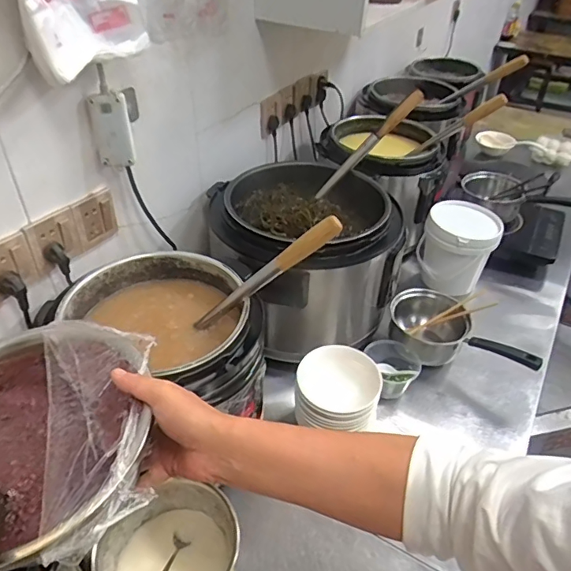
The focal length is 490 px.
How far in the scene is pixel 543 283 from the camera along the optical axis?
1411 mm

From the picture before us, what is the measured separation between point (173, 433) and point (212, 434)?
40mm

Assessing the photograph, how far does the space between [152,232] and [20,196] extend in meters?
0.304

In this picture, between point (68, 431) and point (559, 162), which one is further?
point (559, 162)

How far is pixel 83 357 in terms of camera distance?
530mm

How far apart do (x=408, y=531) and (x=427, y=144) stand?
114.1 centimetres

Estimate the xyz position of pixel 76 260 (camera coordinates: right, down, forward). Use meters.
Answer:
(-0.367, -0.044, 0.858)

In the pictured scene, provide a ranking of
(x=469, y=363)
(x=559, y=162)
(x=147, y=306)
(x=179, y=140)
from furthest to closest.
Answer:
1. (x=559, y=162)
2. (x=469, y=363)
3. (x=179, y=140)
4. (x=147, y=306)

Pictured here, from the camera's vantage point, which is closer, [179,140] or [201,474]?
[201,474]

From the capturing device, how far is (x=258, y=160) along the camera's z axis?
1256mm

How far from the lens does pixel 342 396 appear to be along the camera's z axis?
931 millimetres

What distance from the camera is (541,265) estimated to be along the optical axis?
1.407m

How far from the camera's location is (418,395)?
1.039 metres

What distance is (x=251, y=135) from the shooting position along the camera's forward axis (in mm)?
1235

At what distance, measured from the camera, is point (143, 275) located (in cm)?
88.9

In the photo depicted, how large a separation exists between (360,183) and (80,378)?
783 mm

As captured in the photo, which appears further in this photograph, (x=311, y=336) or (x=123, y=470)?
(x=311, y=336)

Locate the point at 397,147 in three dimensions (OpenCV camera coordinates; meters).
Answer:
(0.341, -0.423, 1.498)

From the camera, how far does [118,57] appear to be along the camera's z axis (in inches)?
29.09

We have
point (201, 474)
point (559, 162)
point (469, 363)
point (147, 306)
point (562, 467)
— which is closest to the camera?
point (562, 467)

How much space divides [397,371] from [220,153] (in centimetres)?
62.4

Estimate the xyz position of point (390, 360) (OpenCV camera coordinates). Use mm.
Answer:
(232, 166, 1078)

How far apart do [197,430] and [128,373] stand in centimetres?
9.4
